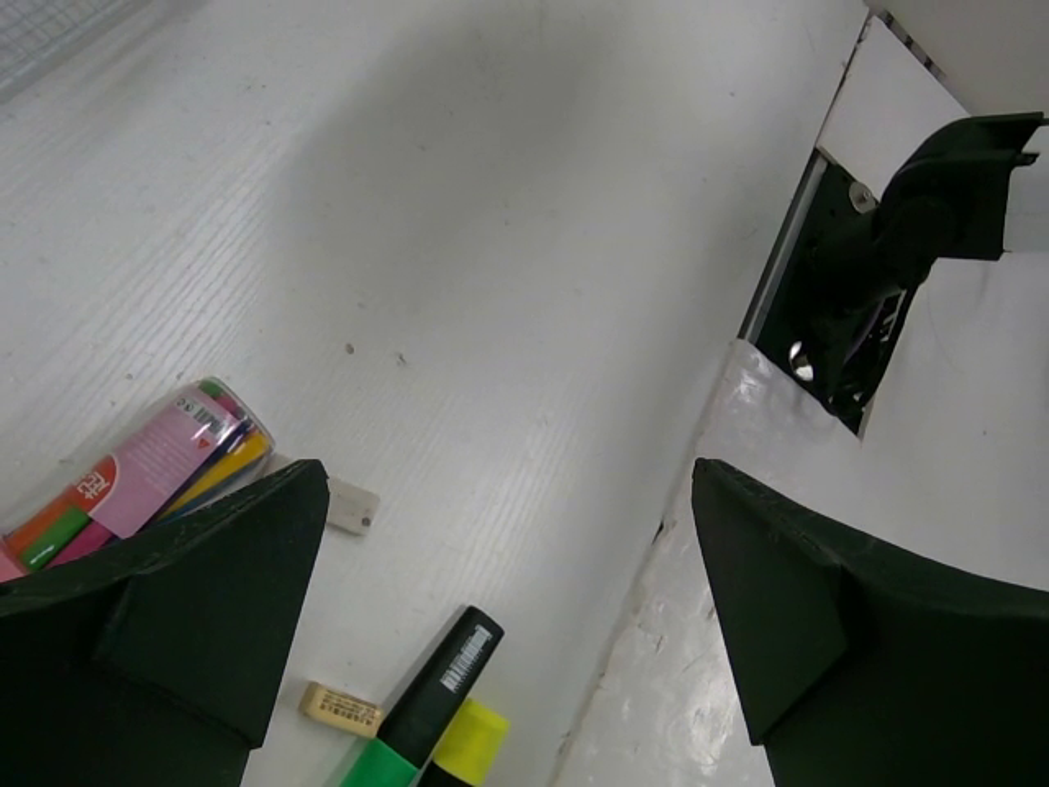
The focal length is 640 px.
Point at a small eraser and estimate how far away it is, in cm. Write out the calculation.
Location: (341, 710)
Endpoints: (302, 696), (379, 725)
Apparent size = √((379 − 302)² + (725 − 696)²) = 82 px
Physical size ≈ 3.6 cm
Depth = focal length × physical size / apparent size = 640 × 3.6 / 82 = 28.1 cm
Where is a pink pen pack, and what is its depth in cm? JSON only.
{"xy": [149, 476], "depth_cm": 24.3}
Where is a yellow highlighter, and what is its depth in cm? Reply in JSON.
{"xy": [471, 745], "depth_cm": 30.2}
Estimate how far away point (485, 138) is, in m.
0.388
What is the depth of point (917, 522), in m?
0.487
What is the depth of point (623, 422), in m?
0.390
